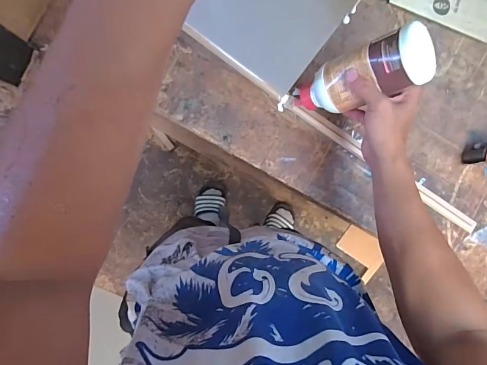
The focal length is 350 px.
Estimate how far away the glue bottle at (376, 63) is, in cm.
48.0
